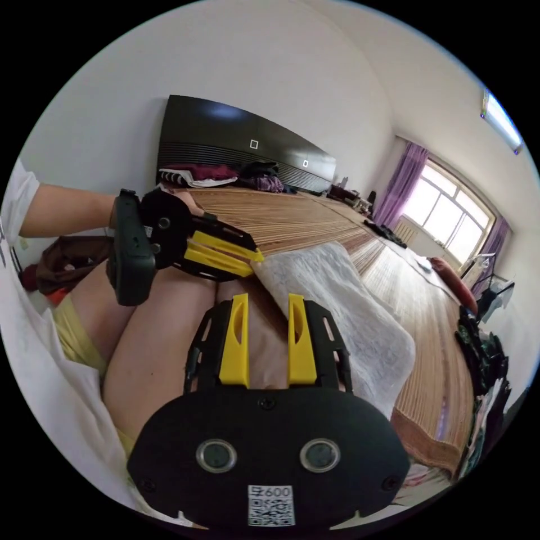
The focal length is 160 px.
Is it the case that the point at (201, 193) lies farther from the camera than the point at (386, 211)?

no

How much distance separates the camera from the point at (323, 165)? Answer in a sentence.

Looking through the camera, the point at (323, 165) is about 2.50 meters away.

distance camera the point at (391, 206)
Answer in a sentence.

The photo places the point at (391, 206) at a depth of 4.38 meters.

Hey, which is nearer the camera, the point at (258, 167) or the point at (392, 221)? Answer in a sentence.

Comparing the point at (258, 167) with the point at (392, 221), the nearer to the camera is the point at (258, 167).

